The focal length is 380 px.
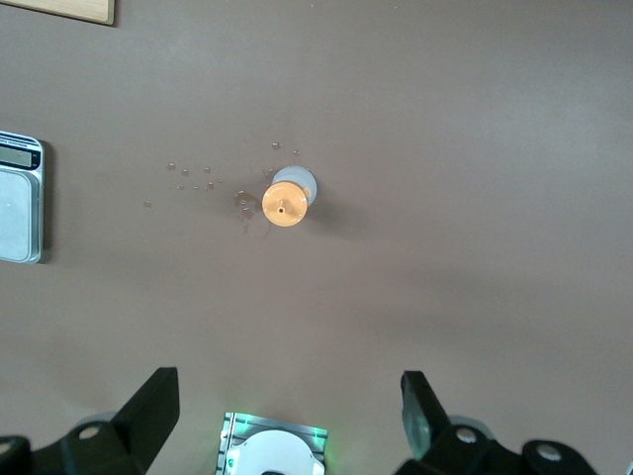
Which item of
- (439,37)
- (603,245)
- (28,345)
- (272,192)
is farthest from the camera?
(28,345)

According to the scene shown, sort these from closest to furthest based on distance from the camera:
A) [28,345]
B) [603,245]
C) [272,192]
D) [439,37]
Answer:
[272,192]
[439,37]
[603,245]
[28,345]

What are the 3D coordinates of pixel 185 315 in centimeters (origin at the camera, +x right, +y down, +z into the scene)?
(-23.2, 13.2, 66.4)

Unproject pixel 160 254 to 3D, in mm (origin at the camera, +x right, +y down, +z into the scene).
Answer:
(-264, 26, 637)

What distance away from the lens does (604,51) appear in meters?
0.548

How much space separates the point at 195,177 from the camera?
0.604 meters

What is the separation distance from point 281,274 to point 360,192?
0.618ft

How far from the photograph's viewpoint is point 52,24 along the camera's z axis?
55.2 cm

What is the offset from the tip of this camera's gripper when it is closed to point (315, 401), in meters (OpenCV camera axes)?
(0.003, 0.239, 0.539)

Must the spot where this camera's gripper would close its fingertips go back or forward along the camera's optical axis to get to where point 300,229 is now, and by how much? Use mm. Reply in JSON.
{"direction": "forward", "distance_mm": 458}

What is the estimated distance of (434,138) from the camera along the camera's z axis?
582 mm

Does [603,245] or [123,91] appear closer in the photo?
[123,91]

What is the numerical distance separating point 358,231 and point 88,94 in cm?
46.4

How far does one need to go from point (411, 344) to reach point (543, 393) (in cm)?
26.3

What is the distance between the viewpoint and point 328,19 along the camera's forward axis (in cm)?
54.4

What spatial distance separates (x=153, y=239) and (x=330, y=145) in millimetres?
328

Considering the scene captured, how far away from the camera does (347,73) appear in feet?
1.844

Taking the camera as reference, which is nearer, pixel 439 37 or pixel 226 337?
pixel 439 37

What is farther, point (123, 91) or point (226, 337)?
point (226, 337)

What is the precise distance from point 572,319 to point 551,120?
13.28 inches

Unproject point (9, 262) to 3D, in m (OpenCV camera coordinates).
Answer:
(-0.527, 0.040, 0.645)

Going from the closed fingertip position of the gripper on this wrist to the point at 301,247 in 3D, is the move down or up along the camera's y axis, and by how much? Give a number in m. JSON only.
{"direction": "up", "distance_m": 0.046}

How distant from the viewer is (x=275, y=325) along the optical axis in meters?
0.665

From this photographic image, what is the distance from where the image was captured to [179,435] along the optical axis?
727 millimetres

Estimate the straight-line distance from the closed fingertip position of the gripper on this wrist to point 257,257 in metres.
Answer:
0.481

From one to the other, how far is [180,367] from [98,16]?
1.877 ft

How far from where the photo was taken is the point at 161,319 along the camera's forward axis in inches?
26.23
